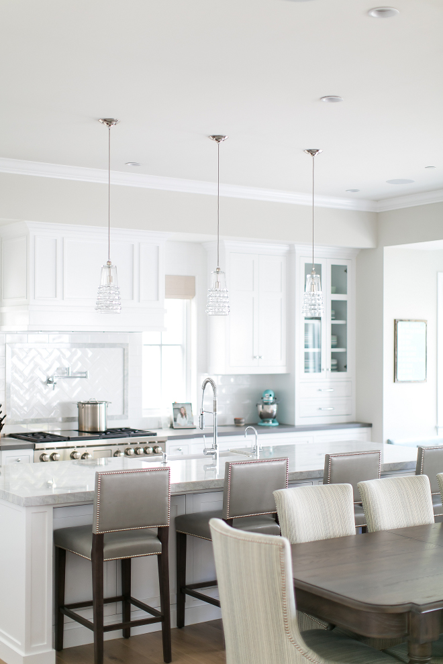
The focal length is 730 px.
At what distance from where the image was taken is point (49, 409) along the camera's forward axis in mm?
5844

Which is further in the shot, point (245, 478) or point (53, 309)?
point (53, 309)

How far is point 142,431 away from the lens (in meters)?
5.77

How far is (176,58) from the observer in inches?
128

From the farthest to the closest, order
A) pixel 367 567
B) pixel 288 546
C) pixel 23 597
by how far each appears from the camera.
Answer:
1. pixel 23 597
2. pixel 367 567
3. pixel 288 546

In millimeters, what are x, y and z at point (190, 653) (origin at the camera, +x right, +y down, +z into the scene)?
(-151, 1591, 3600)

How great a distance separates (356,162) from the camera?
519cm

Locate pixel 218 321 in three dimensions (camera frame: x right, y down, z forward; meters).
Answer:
(-0.03, -0.09, 6.43)

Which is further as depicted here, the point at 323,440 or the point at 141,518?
the point at 323,440

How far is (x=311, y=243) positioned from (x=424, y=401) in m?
1.92

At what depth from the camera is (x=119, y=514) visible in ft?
10.8

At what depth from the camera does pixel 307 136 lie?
14.8 feet

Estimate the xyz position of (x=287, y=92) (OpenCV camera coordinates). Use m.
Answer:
(0.34, -1.22, 3.71)

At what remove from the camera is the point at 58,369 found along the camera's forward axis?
5.91 meters

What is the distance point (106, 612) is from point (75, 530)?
54 cm

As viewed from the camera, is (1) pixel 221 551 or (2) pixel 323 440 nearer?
(1) pixel 221 551

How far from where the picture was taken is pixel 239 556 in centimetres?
228

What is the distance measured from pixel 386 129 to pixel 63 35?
2102mm

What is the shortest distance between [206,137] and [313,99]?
3.06ft

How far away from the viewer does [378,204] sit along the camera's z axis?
265 inches

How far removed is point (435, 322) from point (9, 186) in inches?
164

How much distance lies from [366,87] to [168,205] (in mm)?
2508

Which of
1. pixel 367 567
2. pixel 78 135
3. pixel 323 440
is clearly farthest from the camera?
pixel 323 440
